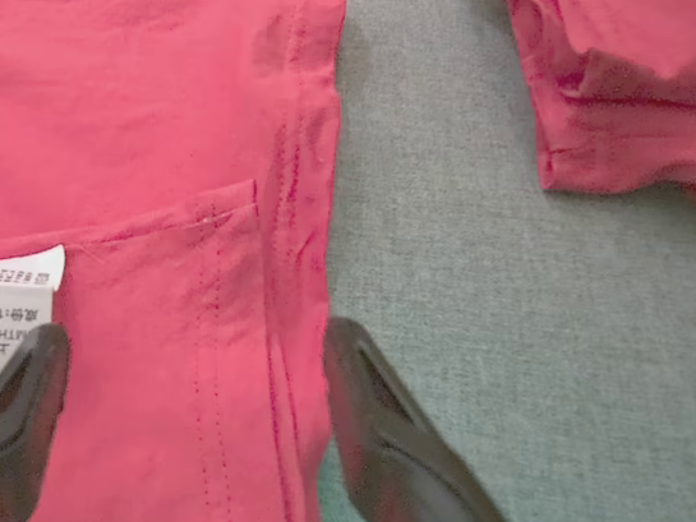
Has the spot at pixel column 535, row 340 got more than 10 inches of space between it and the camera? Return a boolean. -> False
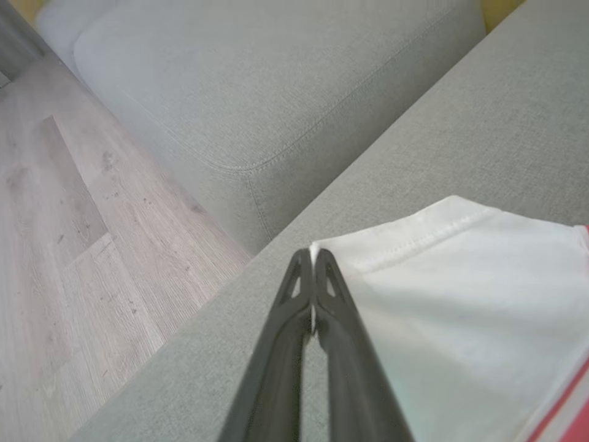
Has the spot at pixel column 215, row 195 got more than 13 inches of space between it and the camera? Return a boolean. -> True
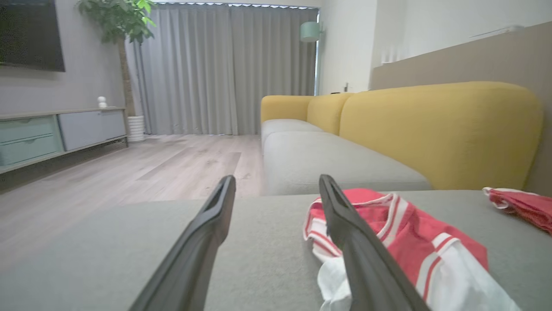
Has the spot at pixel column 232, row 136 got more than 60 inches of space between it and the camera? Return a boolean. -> True
